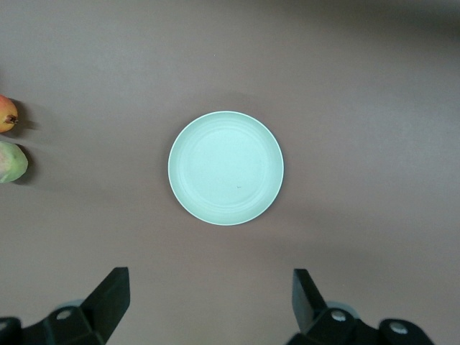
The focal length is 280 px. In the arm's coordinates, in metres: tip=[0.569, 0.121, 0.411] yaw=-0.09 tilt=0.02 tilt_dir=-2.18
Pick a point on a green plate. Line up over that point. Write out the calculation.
Green plate: at (226, 167)
Spot straight below the gripper: (226, 177)
Error right in the image ≈ 0.001 m
Error up in the image ≈ 0.019 m
Image right, in the arm's axes = (cos(yaw), sin(yaw)) = (cos(-0.09), sin(-0.09)) = (0.996, -0.090)
Image up, in the arm's axes = (-sin(yaw), cos(yaw)) = (0.090, 0.996)
Move = error right × image right + error up × image up = 0.001 × (0.996, -0.090) + 0.019 × (0.090, 0.996) = (0.003, 0.019) m
Target = tip + move = (0.569, 0.121) + (0.003, 0.019) = (0.572, 0.140) m
Distance to move = √(0.003² + 0.019²) = 0.019 m
Lined up already (within 0.02 m)? 0.019 < 0.02, so yes
